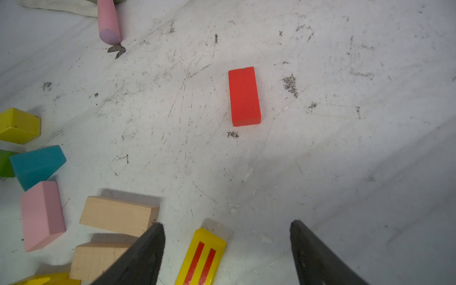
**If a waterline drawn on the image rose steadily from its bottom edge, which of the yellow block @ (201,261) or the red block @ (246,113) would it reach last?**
The red block.

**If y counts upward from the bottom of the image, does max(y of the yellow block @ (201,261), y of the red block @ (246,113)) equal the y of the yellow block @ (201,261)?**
No.

